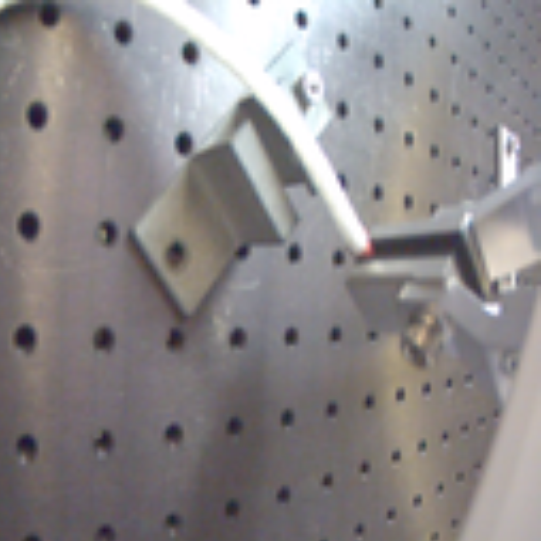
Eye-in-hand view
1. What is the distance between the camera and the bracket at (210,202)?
151 mm
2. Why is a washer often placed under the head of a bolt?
It spreads the clamping load over a wider area and helps protect the surface.
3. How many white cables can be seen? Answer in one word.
One
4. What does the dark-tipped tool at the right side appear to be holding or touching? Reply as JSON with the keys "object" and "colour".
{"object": "cable", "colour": "white"}
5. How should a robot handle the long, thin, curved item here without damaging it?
Grip it gently and move it slowly, without kinking it or pulling it tight.
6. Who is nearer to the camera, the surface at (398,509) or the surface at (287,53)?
the surface at (287,53)
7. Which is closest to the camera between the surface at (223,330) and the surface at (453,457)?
the surface at (223,330)
